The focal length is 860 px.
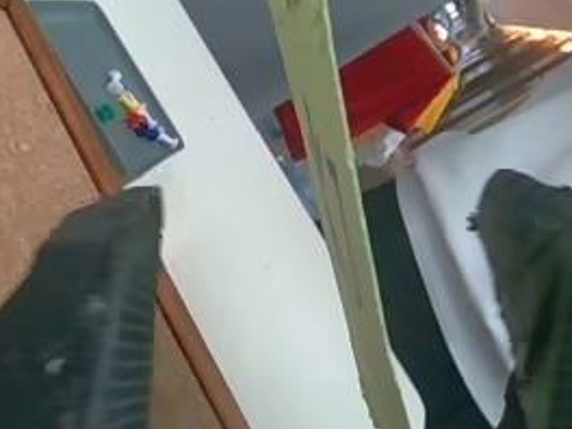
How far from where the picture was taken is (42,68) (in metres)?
0.320

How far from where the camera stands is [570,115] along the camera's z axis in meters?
0.793

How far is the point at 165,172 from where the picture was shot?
0.442 m

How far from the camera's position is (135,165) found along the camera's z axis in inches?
14.79

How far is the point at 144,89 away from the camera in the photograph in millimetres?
441

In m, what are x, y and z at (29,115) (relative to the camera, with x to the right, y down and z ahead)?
(-0.090, -0.034, 0.293)

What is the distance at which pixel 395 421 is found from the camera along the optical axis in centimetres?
15.2

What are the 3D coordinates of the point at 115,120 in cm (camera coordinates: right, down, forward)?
(-7.8, -4.3, 38.4)

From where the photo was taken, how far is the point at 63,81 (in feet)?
1.074

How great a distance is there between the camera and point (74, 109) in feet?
1.064

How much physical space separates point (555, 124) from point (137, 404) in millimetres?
772

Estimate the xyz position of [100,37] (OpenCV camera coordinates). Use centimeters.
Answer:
(-9.4, -8.9, 41.9)

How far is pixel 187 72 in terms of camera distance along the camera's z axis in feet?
1.975
